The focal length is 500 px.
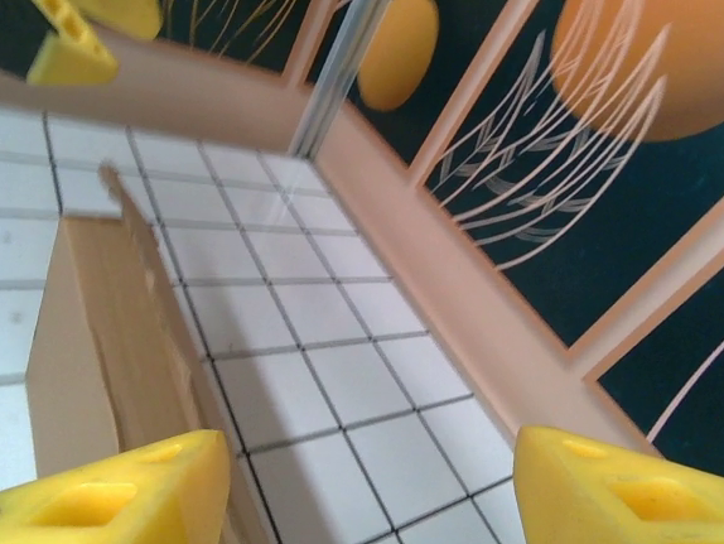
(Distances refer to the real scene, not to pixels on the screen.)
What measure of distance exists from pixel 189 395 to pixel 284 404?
0.800 ft

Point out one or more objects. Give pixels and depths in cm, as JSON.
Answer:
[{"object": "box", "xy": [96, 330], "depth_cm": 24.2}]

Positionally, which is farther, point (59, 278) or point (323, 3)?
point (323, 3)

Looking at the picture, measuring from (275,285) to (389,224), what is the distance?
0.833 feet

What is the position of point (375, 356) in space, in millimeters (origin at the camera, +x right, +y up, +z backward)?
(15, -97, -572)

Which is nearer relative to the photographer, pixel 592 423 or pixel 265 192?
pixel 592 423

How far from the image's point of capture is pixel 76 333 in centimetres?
25.8

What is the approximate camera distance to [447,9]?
691mm

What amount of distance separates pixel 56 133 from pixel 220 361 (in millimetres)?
386

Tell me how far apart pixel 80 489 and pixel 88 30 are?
247mm

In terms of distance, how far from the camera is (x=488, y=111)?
2.092ft

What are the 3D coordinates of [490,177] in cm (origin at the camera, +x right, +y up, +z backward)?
(16.3, 12.1, -63.4)

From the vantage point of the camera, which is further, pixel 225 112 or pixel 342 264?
pixel 225 112

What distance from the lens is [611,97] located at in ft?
1.706

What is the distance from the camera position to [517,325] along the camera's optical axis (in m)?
0.600

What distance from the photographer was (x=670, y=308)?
47.5cm

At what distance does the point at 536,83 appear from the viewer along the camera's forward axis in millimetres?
586

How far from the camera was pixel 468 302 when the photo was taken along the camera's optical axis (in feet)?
2.150
